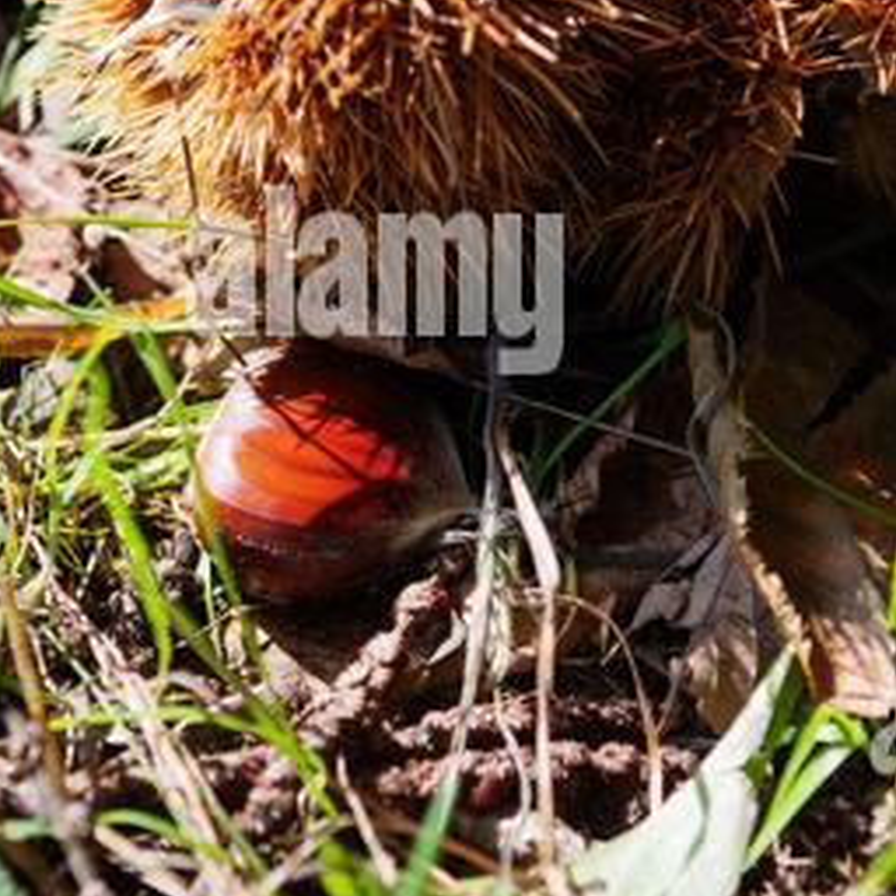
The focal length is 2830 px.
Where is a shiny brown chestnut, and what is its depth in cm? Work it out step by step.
Pixel: (327, 474)
Opposite edges: (201, 516), (446, 425)
Size in the image = sqrt((446 - 201)**2 + (516 - 425)**2) = 261 px
Physical size ~ 2.8 cm
Distance from the camera = focal length * physical size / size in the image = 2830 * 2.8 / 261 = 30.4 cm
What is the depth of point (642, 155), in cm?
30.4
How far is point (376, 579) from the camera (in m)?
0.310
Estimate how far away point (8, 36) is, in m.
0.380
